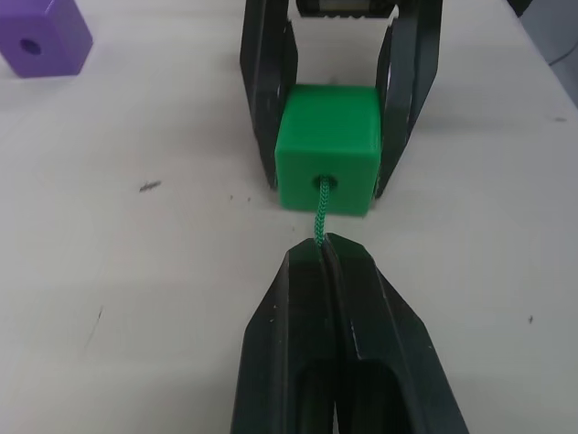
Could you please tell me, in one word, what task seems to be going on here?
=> Threading
The green block located at 326,148 and the point at 62,95: distance? Answer in a sentence.
=> The actual distance between the green block located at 326,148 and the point at 62,95 is close to 5 in.
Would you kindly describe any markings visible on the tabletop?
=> The pale tabletop has a few small dark scuffs and specks on it.
Tell me which of the green block located at 326,148 and the point at 505,35 sits nearer to the lens. Answer in a sentence.
=> Of the point at 505,35 and the green block located at 326,148, the one nearer the lens is the green block located at 326,148.
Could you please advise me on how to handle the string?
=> Grip it firmly near its tip and keep it straight so that it doesn't bend or fray.
So how far is the point at 243,195 from the point at 505,35? Answer in a sentence.
=> The 3D distance between the point at 243,195 and the point at 505,35 comes to 6 in.
